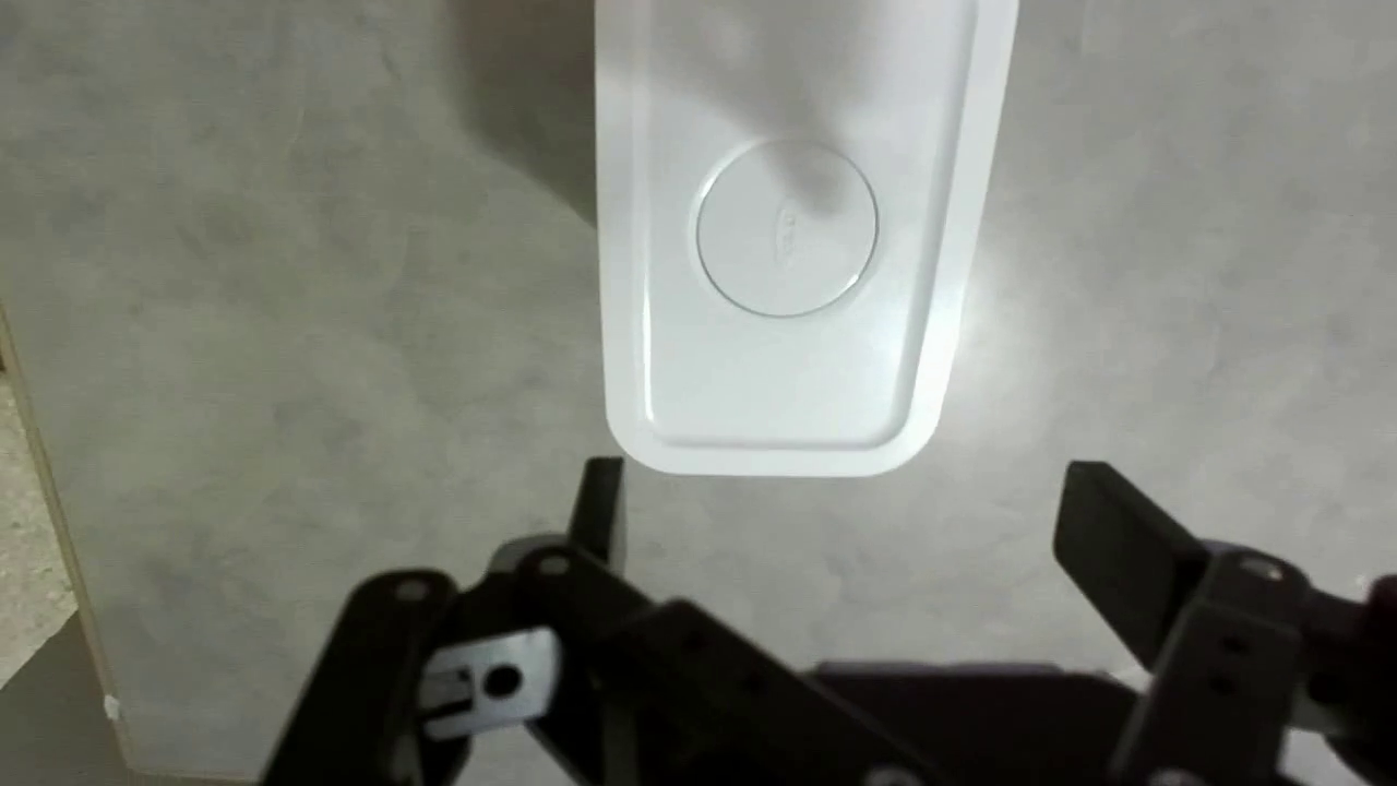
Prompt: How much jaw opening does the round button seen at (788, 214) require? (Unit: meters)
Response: Just about 0.050 meters.

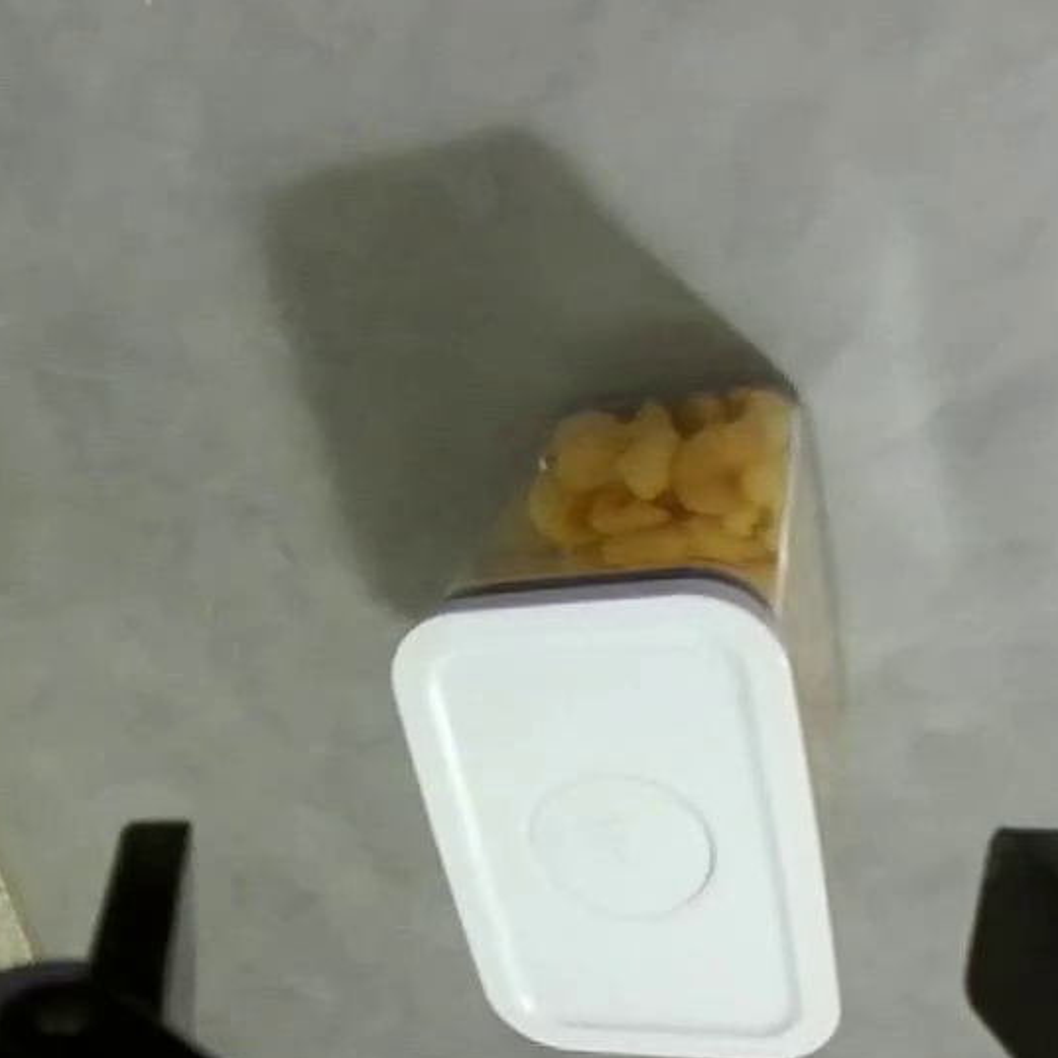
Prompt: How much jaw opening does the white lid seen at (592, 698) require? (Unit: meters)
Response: Just about 0.107 meters.

